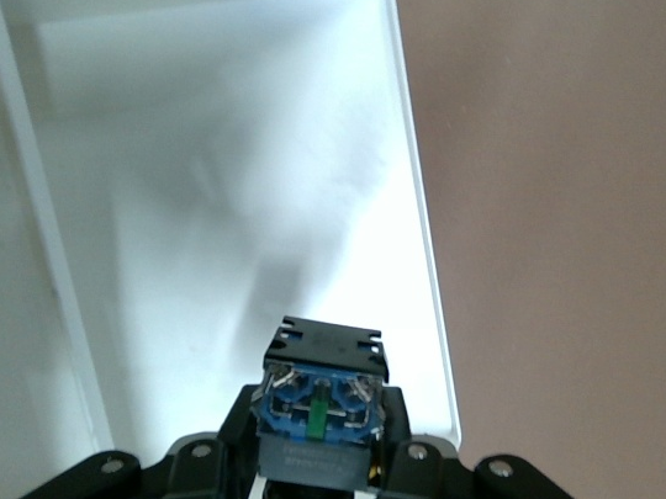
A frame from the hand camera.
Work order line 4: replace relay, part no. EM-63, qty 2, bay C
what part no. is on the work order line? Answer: The part number is EM-63.
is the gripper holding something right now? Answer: Yes, it's holding a small part between its jaws.
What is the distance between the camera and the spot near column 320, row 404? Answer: 5.0 inches
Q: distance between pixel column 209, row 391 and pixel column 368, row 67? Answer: 7.7 inches
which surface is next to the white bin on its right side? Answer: A plain brown surface is to the right of the white bin.
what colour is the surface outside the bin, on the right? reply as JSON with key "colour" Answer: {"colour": "brown"}
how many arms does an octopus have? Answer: Eight arms
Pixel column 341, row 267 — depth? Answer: 10.5 inches
